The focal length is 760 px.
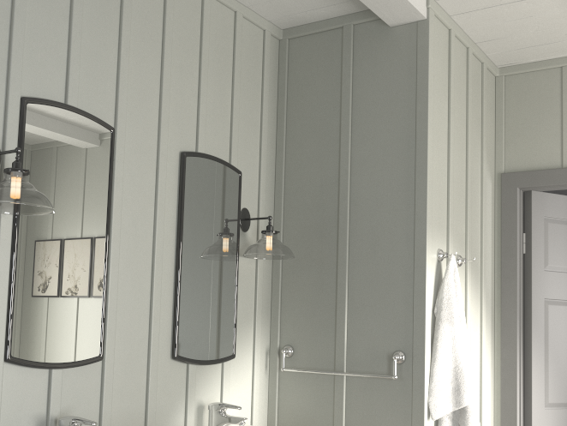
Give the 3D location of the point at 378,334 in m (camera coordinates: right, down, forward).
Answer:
(0.41, 0.53, 3.30)

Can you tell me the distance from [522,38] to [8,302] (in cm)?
280

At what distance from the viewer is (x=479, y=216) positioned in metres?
3.92

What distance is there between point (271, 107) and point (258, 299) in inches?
36.8

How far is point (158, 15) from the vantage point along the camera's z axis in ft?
9.82

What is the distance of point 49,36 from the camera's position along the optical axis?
2.50 meters

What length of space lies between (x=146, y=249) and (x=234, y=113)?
848 mm

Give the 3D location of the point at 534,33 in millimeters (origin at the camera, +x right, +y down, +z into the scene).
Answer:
(1200, -856, 3807)

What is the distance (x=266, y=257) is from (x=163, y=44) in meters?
1.05

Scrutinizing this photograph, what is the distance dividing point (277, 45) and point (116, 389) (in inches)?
75.4

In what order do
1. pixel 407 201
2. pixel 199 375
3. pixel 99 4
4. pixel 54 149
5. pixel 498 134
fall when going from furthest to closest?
1. pixel 498 134
2. pixel 407 201
3. pixel 199 375
4. pixel 99 4
5. pixel 54 149

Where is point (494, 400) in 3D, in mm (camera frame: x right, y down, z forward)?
(1100, 982, 3999)

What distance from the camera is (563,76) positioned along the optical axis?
4.09 meters

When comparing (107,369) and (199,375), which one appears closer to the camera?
(107,369)

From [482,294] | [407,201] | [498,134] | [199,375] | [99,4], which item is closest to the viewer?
[99,4]

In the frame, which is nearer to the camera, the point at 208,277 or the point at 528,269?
the point at 208,277

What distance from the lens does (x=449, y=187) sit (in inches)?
139

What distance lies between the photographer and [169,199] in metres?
2.98

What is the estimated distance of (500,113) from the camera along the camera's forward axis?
13.9 ft

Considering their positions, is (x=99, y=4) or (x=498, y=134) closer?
(x=99, y=4)

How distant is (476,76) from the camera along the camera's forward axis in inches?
157

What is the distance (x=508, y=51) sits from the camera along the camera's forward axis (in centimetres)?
404

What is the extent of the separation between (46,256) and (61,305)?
0.56ft
